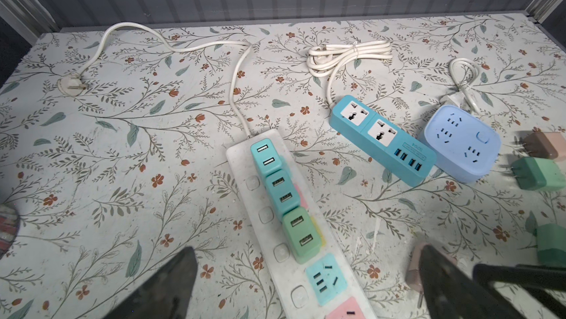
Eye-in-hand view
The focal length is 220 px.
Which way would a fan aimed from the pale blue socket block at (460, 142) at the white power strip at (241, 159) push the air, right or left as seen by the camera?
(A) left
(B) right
(A)
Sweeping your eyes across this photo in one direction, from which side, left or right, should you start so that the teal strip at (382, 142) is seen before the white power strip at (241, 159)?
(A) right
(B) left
(A)
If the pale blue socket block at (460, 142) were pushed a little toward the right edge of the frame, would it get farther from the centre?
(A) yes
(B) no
(A)
